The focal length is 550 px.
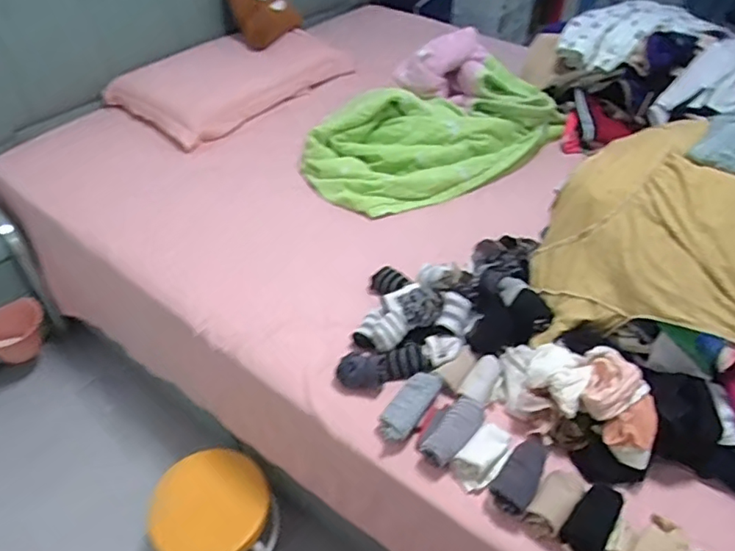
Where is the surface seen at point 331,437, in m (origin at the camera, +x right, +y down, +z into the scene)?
(-0.065, 0.290, 0.988)

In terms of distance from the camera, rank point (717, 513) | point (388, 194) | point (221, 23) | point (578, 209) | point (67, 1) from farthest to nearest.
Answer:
1. point (221, 23)
2. point (67, 1)
3. point (388, 194)
4. point (578, 209)
5. point (717, 513)

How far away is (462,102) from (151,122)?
0.909 meters

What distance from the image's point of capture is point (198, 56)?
1.887 meters

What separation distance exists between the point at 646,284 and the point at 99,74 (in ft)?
5.474

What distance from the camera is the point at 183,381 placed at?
1.367m

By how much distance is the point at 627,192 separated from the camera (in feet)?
3.221

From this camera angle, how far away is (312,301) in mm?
1191

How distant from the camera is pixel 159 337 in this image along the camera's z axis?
131.6cm

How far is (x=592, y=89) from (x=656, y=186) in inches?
30.18

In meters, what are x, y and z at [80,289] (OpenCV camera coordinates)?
(-0.781, 0.037, 1.504)

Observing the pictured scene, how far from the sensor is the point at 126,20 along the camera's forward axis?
5.695 feet

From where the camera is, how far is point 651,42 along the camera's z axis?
151.6 cm

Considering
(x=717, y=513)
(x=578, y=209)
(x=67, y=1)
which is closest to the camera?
(x=717, y=513)

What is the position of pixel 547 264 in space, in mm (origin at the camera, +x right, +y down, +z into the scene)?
(346, -20, 1060)

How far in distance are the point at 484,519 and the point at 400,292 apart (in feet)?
1.444

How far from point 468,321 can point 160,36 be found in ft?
4.759

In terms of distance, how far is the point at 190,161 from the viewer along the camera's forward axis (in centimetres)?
160.4

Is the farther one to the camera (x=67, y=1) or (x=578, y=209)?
(x=67, y=1)

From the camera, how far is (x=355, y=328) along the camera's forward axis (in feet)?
3.552

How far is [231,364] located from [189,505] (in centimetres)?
34.4

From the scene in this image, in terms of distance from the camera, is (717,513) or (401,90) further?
(401,90)

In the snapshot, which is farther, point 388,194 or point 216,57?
point 216,57
